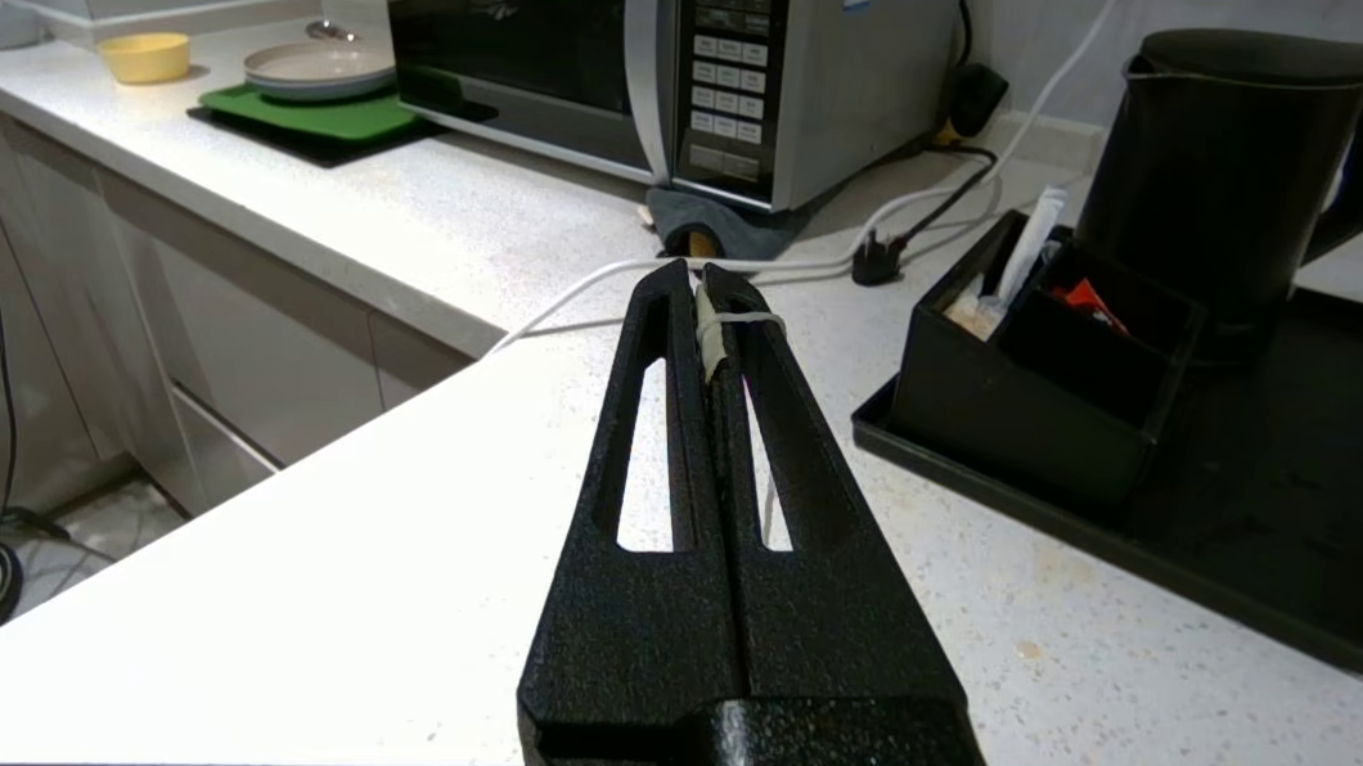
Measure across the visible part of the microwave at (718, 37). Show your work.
Physical size: about 55.9 cm
Endpoints: (392, 37), (953, 37)
Apparent size = 953 - 392 = 561 px
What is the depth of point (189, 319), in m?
1.07
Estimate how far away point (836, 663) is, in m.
0.07
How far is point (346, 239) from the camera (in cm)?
70.2
